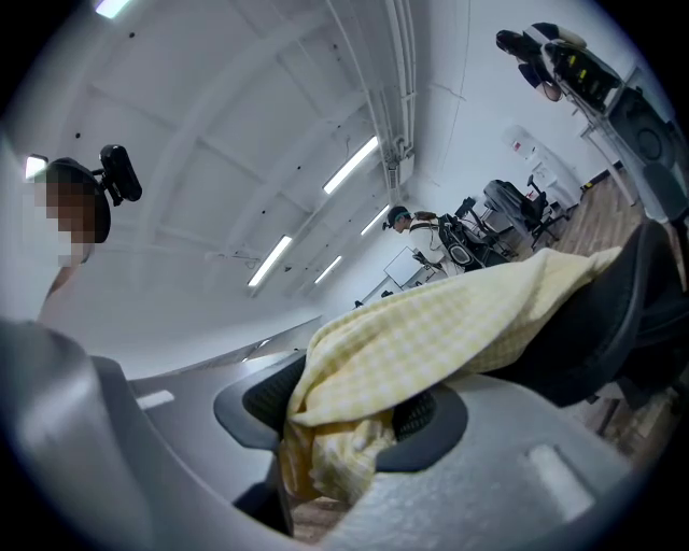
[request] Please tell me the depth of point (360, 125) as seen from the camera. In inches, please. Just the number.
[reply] 95.9
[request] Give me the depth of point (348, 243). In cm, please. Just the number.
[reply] 525.1
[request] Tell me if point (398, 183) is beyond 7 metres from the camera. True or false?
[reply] false
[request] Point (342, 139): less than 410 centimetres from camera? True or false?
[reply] true
